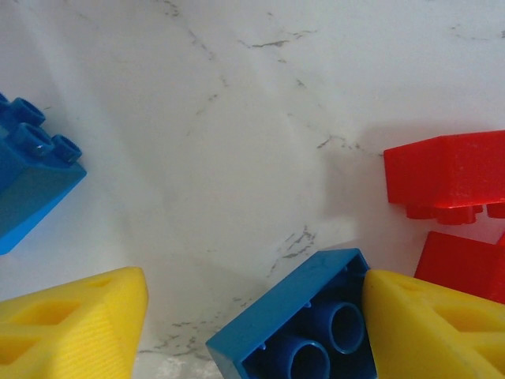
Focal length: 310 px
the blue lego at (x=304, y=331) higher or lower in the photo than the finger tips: lower
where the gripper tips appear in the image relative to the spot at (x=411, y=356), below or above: above
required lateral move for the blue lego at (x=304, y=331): right
